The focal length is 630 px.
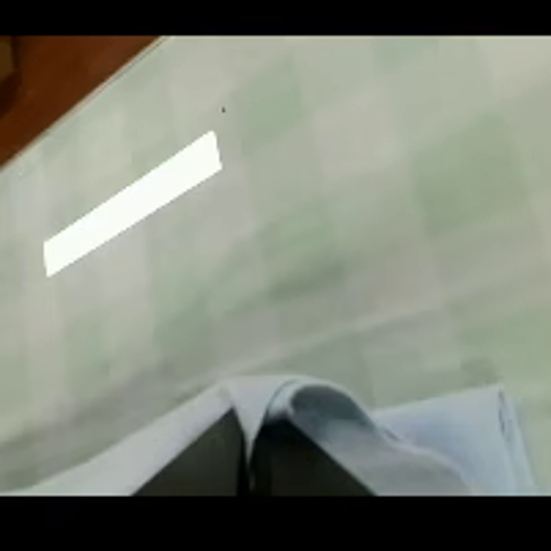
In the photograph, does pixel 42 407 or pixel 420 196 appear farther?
pixel 42 407

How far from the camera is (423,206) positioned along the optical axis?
251 millimetres

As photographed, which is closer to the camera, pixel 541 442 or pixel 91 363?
pixel 541 442

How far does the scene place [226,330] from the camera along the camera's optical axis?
0.301 metres

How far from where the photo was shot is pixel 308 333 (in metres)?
0.274

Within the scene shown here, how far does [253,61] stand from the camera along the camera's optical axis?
313 millimetres

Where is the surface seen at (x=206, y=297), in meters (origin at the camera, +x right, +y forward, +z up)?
(-0.034, 0.311, -0.011)

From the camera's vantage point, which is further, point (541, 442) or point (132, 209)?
point (132, 209)

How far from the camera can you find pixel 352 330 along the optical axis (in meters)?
0.261

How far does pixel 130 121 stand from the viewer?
0.365 metres

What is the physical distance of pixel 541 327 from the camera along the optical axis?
22.0 centimetres

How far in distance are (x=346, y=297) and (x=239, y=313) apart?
57 mm

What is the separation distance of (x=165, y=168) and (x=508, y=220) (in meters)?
0.185

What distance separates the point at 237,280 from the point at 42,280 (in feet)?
0.531

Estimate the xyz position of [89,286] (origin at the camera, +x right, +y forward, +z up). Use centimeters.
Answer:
(-11.0, 36.6, -0.6)

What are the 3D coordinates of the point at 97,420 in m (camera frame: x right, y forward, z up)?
(-0.100, 0.347, -0.082)

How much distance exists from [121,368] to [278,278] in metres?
0.112

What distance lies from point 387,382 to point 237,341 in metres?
0.079

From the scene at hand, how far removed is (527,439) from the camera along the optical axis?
217 mm

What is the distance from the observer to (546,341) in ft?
0.716
